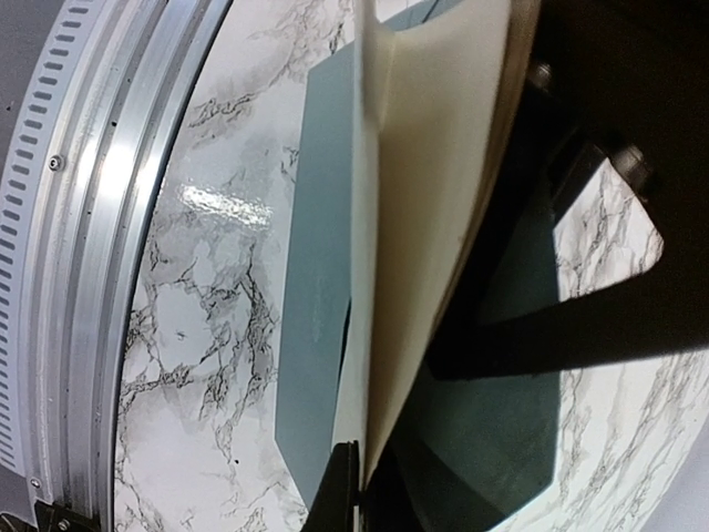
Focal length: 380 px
Straight-line distance, the point at [177, 321] to the point at [277, 32]?
[A] 7 cm [B] 11 cm [C] 19 cm [D] 32 cm
C

Is the point at [470, 492] at a shallower depth than the point at [141, 307]?
[A] No [B] Yes
B

Is the point at [218, 361] nearer than 9 cm to the camera or not?
[A] Yes [B] No
B

How far is the point at [177, 321] from where the picture was taken?
[A] 22 cm [B] 11 cm [C] 5 cm [D] 2 cm
A

Tell me how far into the scene the point at [582, 512] sits, measured from the camera.
[A] 17 cm [B] 9 cm [C] 32 cm [D] 5 cm
C

The point at [141, 307] and the point at [89, 178]: distance?
[A] 9 cm [B] 14 cm
A

How far apart, point to point, are the point at [218, 361] and the point at [582, 512]?
[A] 18 cm [B] 28 cm [C] 43 cm [D] 67 cm
C

What's the distance from my viewpoint to the point at [277, 32]?
[A] 20 cm [B] 41 cm [C] 10 cm
A

